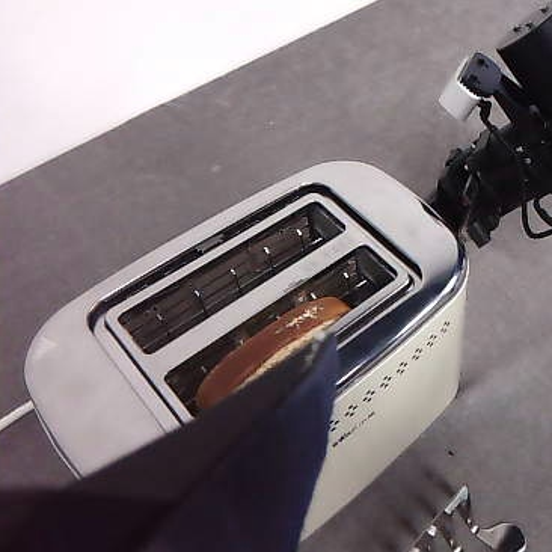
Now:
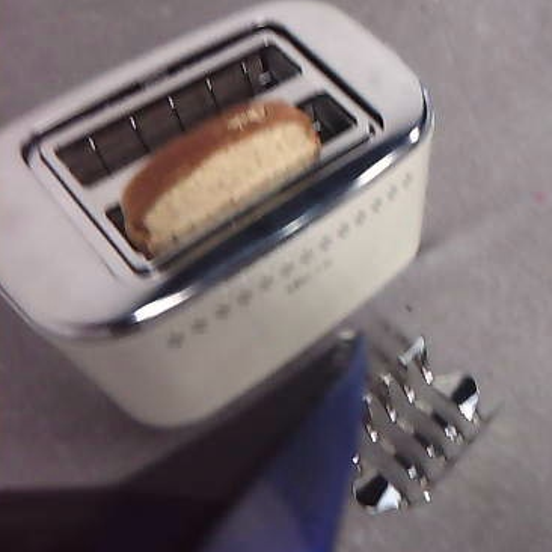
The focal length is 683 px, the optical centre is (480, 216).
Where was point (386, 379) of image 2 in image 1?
[431, 532]
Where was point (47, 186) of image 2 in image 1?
[111, 353]
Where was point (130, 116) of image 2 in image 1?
[189, 279]
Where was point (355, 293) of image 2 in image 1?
[397, 439]
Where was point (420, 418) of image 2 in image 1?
out of view
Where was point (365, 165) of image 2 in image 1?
[406, 315]
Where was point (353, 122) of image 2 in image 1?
[393, 274]
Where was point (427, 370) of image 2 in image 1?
[472, 521]
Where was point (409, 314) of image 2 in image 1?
[452, 459]
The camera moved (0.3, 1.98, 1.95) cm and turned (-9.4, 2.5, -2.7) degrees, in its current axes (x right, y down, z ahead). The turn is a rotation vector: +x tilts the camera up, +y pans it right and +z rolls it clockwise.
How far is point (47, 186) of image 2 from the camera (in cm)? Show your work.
In image 1: (111, 353)
Lens distortion: small
With the camera's turn undone = (111, 353) rotated by (9.4, -2.5, 2.7) degrees = (75, 223)
Shift in y = 223 - 186 = 37 px
Pixels from centre = 223 - 216 = 7 px
Depth = (focal length × move down - pixels from centre × move ahead) / shift = (683 × 1.98 - 7 × 1.95) / 37 = (1352.34 - 13.65) / 37 = 1338.69 / 37 = 36.2 cm
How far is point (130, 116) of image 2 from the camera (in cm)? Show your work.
In image 1: (189, 279)
Lens distortion: small
With the camera's turn undone = (189, 279) rotated by (9.4, -2.5, 2.7) degrees = (153, 152)
Shift in y = 152 - 116 = 36 px
Pixels from centre = 152 - 216 = -64 px
Depth = (focal length × move down - pixels from centre × move ahead) / shift = (683 × 1.98 - (-64) × 1.95) / 36 = (1352.34 - (-124.8)) / 36 = 1477.14 / 36 = 41.0 cm
